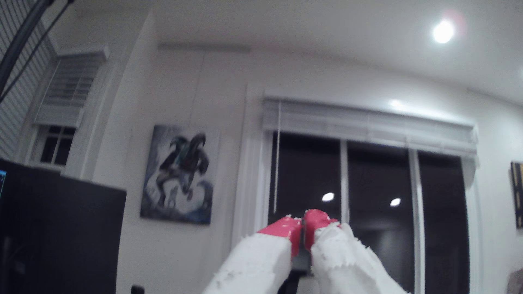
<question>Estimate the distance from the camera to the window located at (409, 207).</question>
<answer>183.0 cm</answer>
